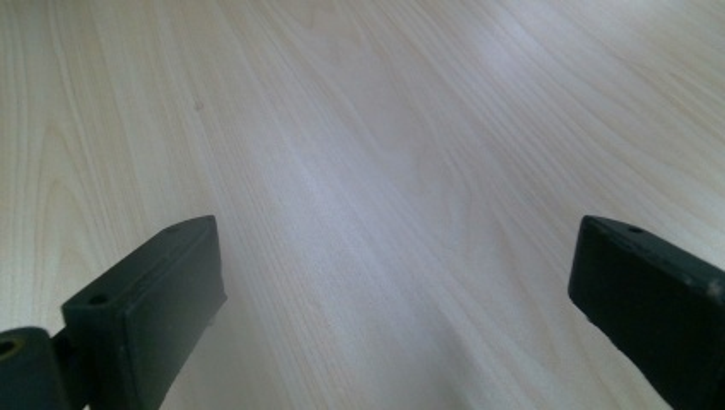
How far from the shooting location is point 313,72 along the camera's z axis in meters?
0.23

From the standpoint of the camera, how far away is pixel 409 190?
0.623 ft

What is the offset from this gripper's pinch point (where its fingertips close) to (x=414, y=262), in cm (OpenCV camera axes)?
(1.5, 2.0, 5.9)

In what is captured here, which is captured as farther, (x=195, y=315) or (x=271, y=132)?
(x=271, y=132)

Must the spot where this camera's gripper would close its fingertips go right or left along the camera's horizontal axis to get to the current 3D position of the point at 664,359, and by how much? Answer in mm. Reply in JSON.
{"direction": "right", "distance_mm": 49}

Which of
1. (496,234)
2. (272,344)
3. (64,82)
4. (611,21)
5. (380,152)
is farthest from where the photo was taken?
(611,21)

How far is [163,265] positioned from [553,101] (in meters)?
0.23

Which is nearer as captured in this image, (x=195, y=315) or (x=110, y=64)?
(x=195, y=315)

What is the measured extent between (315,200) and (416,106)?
8.4 centimetres

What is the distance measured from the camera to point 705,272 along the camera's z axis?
0.220 ft

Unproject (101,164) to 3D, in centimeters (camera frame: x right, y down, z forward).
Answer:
(-13.7, -2.1, 19.5)

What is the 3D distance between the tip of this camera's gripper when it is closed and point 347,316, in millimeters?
65

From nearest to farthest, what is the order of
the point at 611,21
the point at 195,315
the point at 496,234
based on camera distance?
the point at 195,315, the point at 496,234, the point at 611,21

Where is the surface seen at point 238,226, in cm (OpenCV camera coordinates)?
(-6.0, 1.1, 17.9)

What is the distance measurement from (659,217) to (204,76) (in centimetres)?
26.3

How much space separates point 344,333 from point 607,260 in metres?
0.10

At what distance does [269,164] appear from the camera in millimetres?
196

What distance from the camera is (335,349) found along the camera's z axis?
0.15 m

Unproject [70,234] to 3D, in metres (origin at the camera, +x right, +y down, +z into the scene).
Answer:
(-0.139, 0.014, 0.176)

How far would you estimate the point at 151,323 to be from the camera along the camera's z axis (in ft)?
0.22

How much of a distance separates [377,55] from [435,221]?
0.12 m

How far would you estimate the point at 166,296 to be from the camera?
0.233ft

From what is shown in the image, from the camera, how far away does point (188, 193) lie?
187 millimetres

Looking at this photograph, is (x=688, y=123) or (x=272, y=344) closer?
(x=272, y=344)

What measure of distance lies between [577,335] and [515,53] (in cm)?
17.5

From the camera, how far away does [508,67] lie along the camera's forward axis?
23.3 cm

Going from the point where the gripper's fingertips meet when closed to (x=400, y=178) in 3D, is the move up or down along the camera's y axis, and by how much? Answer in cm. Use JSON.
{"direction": "up", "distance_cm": 2.0}
